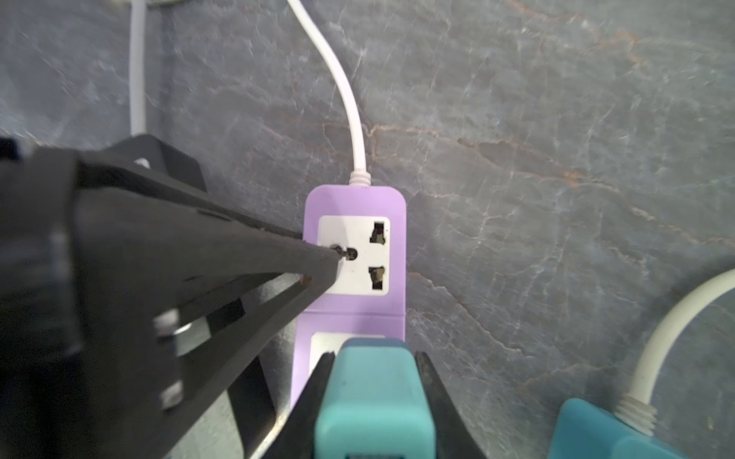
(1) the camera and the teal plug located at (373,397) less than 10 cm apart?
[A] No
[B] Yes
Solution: B
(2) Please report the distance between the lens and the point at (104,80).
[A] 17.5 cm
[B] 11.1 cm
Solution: A
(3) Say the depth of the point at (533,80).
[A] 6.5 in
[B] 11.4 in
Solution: A
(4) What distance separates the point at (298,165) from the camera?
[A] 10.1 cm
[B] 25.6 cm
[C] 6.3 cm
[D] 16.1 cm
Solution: D
